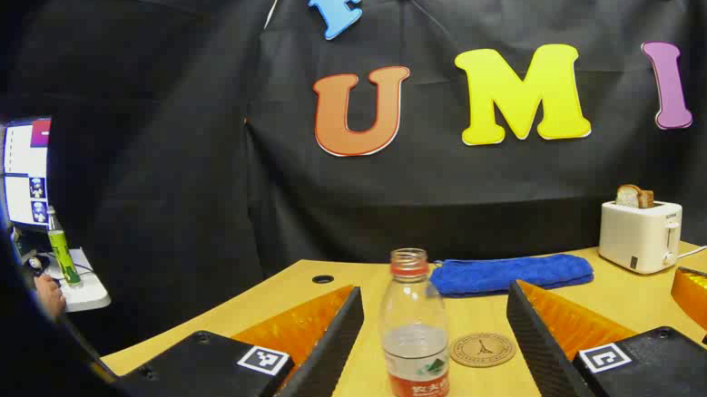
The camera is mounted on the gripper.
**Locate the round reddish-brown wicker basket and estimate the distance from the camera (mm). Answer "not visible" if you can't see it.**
not visible

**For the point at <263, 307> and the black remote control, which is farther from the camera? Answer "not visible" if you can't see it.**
not visible

